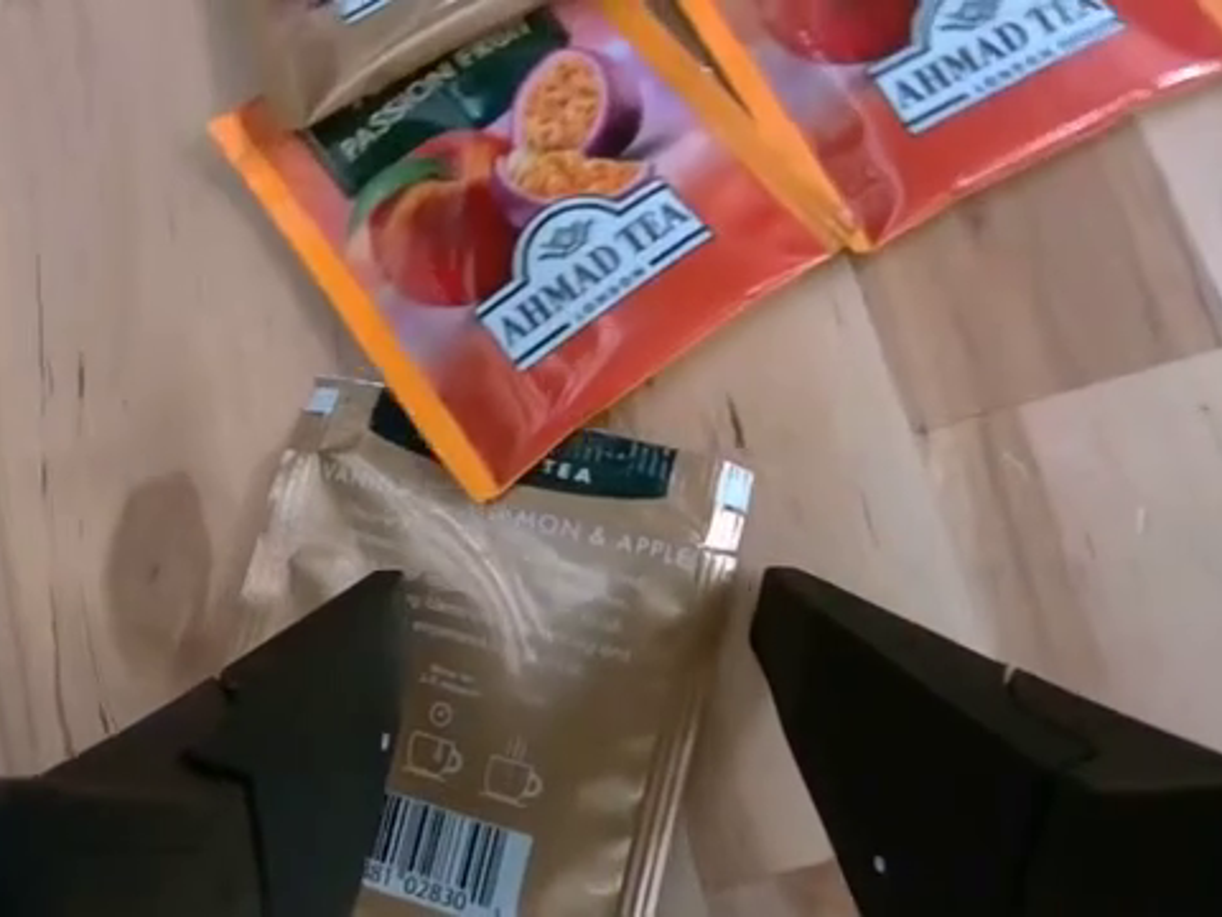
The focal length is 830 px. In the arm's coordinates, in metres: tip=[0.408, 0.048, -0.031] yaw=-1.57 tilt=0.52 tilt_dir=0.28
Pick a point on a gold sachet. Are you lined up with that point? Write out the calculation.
Gold sachet: pixel (520, 648)
Going straight down, the gripper lands at: (602, 598)
Error right in the picture: about -0.010 m
Error up in the picture: about -0.006 m
Picture right, in the arm's axes = (cos(yaw), sin(yaw)) = (cos(-1.57), sin(-1.57)) = (0.001, -1.000)
Picture up, in the arm's axes = (-sin(yaw), cos(yaw)) = (1.000, 0.001)
Move = error right * picture right + error up * picture up = -0.010 * (0.001, -1.000) + (-0.006) * (1.000, 0.001) = (-0.006, 0.010) m
Goal = tip + move = (0.408, 0.048) + (-0.006, 0.010) = (0.402, 0.058) m
Distance to move = sqrt((-0.006)^2 + 0.010^2) = 0.012 m
Lined up (within 0.02 m)? 0.012 < 0.02, so yes
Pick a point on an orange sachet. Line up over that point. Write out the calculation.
Orange sachet: pixel (533, 230)
Going straight down, the gripper lands at: (602, 598)
Error right in the picture: about -0.009 m
Error up in the picture: about 0.052 m
Picture right, in the arm's axes = (cos(yaw), sin(yaw)) = (cos(-1.57), sin(-1.57)) = (0.001, -1.000)
Picture up, in the arm's axes = (-sin(yaw), cos(yaw)) = (1.000, 0.001)
Move = error right * picture right + error up * picture up = -0.009 * (0.001, -1.000) + 0.052 * (1.000, 0.001) = (0.052, 0.009) m
Goal = tip + move = (0.408, 0.048) + (0.052, 0.009) = (0.460, 0.057) m
Distance to move = sqrt(0.052^2 + 0.009^2) = 0.053 m
Lined up to begin with (within 0.02 m)? 0.053 >= 0.02, so no
